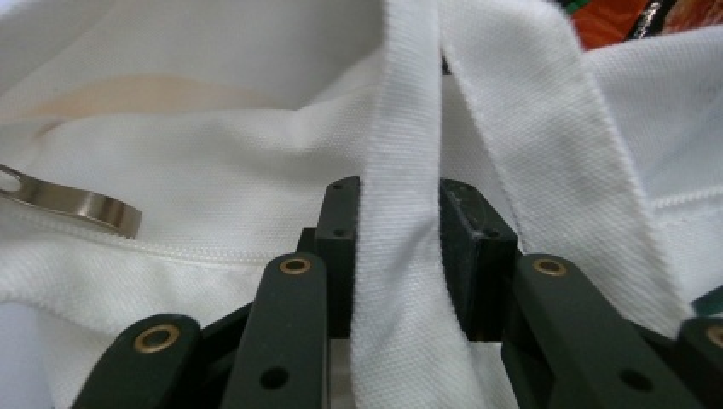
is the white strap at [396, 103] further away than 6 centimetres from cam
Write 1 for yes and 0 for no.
1
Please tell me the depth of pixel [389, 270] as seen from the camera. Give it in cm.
About 8.3 centimetres
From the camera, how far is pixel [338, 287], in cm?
About 7.9 centimetres
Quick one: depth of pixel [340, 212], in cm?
About 8.8 centimetres
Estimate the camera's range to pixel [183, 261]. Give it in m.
About 0.114 metres
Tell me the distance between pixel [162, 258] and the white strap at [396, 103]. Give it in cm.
About 8.4 centimetres
